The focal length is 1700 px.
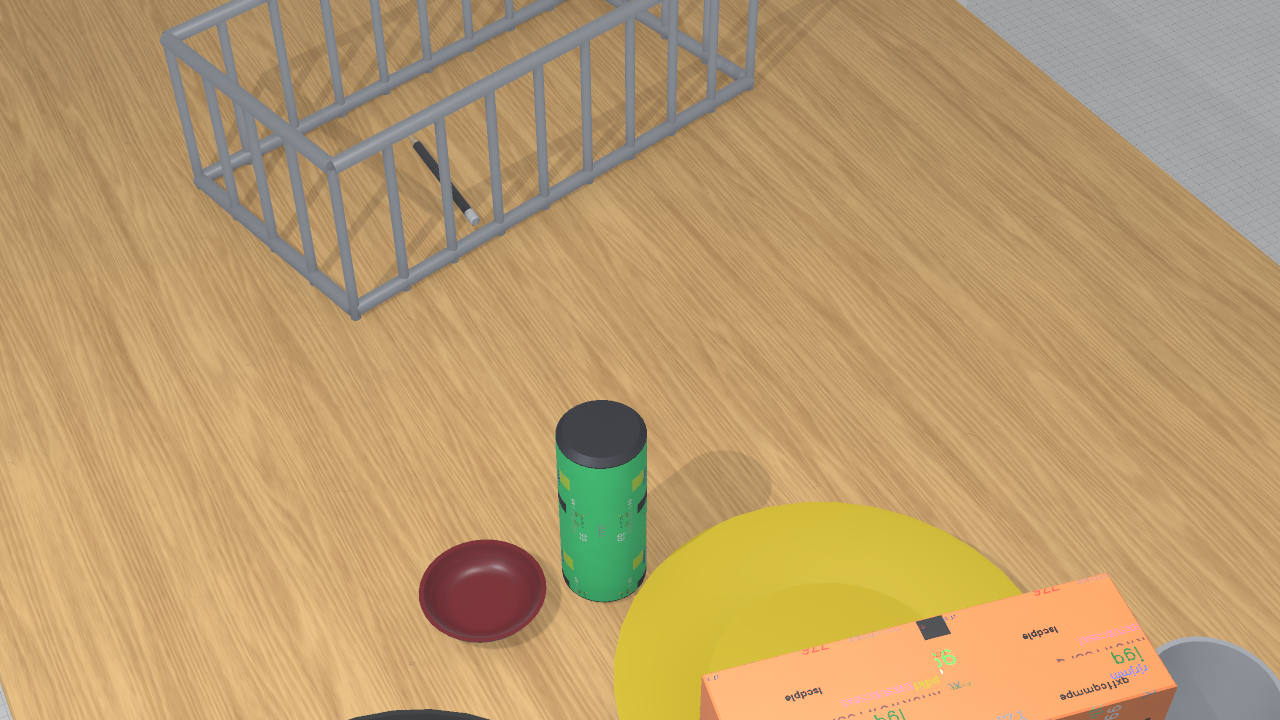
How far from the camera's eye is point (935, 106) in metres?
1.414

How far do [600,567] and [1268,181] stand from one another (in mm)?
1781

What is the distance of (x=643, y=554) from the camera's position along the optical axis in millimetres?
1043

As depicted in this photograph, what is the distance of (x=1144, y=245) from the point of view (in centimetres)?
129.1

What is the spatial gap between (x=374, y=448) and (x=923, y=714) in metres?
0.566

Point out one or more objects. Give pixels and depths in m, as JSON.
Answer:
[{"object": "pencil", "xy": [434, 170], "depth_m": 1.342}, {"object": "bowl", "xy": [482, 590], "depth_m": 1.056}]

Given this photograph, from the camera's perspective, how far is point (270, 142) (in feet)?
4.461

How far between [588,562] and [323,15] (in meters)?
0.544

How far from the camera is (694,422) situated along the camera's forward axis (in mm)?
1162

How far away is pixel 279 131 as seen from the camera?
1158 millimetres

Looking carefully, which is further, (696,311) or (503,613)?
(696,311)

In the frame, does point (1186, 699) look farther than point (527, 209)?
No

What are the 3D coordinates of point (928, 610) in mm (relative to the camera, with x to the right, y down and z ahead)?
(177, 154, 1044)

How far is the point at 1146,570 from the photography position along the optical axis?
1.073 metres

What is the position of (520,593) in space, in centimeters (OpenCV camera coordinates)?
(-7.4, 14.5, 105.4)

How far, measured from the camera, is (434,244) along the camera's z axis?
1.291m

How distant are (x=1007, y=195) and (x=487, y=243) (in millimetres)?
408

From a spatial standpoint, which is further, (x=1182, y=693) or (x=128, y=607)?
(x=128, y=607)
